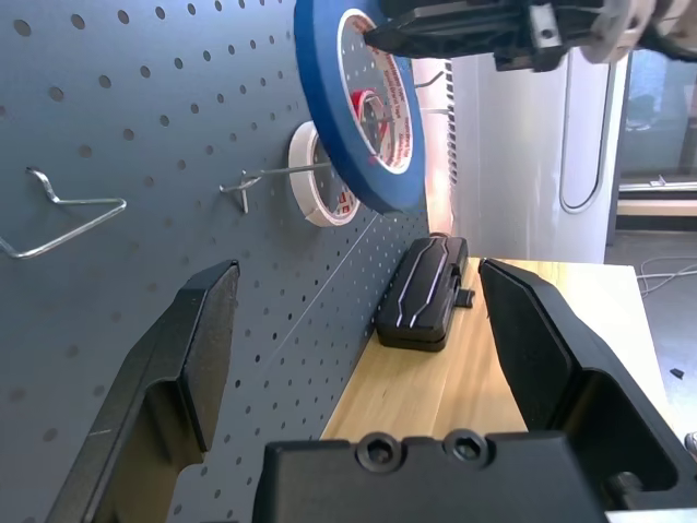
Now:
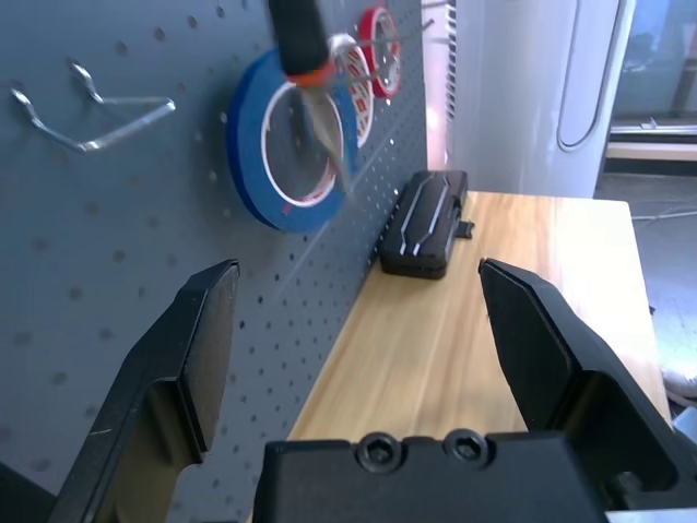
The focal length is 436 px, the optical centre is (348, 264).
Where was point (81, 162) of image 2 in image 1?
[35, 262]
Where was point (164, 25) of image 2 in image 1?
[134, 126]
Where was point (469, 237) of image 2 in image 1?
[469, 306]
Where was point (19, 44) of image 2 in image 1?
out of view
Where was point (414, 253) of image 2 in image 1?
[411, 326]
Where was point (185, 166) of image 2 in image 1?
[152, 257]
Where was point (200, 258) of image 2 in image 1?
hidden
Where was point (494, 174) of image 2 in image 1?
[501, 235]
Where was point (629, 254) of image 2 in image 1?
[637, 321]
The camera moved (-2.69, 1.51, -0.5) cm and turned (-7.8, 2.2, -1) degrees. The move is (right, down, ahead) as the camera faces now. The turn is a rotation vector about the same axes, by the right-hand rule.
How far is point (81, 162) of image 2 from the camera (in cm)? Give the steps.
In image 1: (35, 262)
Lens distortion: small
Without the rotation = (35, 262) rotated by (7.8, -2.2, 1) degrees = (6, 195)
Parallax in x = 6 - 81 = -75 px
Pixels from centre = 6 - 348 = -342 px
Depth = (focal length * move right - pixels from centre * move ahead) / parallax = (436 * (-2.69) - (-342) * (-0.5)) / (-75) = (-1172.84 - 171) / (-75) = -1343.84 / (-75) = 17.9 cm
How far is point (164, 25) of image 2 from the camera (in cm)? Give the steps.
In image 1: (134, 126)
Lens distortion: small
Without the rotation = (134, 126) rotated by (7.8, -2.2, 1) degrees = (103, 49)
Parallax in x = 103 - 164 = -61 px
Pixels from centre = 103 - 348 = -245 px
Depth = (focal length * move right - pixels from centre * move ahead) / parallax = (436 * (-2.69) - (-245) * (-0.5)) / (-61) = (-1172.84 - 122.5) / (-61) = -1295.34 / (-61) = 21.2 cm
